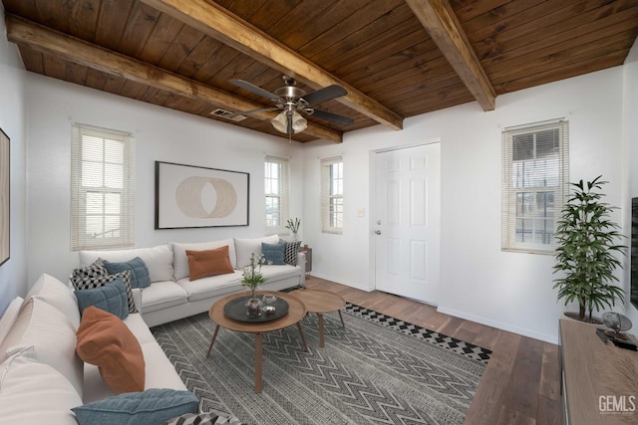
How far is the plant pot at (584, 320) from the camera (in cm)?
230.7
